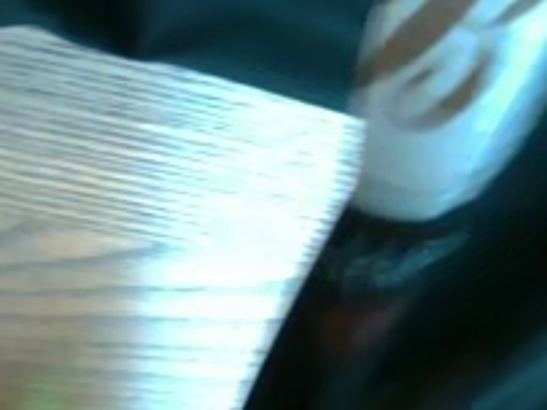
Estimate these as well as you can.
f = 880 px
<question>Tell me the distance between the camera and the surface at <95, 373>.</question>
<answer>Looks like 270 millimetres.</answer>
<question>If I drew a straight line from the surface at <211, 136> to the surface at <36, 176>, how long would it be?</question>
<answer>It comes to 45 millimetres.</answer>
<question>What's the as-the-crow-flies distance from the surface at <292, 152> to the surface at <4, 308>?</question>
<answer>About 106 millimetres.</answer>
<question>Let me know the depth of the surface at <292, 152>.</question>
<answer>The camera is 194 millimetres from the surface at <292, 152>.</answer>
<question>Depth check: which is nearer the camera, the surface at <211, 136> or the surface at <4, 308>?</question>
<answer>The surface at <211, 136> is closer.</answer>
